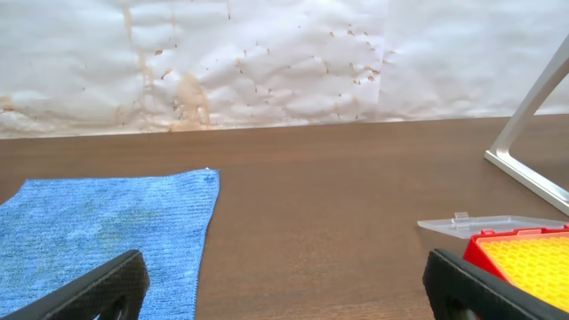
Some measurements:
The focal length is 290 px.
**Please identify which of the surface at x=141, y=229 and the surface at x=54, y=143 is nearest the camera.**
the surface at x=141, y=229

**Estimate how far the surface at x=87, y=250 lies from the surface at x=316, y=305 in the physical scene.**
259 millimeters

**What's the range from the camera to the surface at x=75, y=172?**
475 millimeters

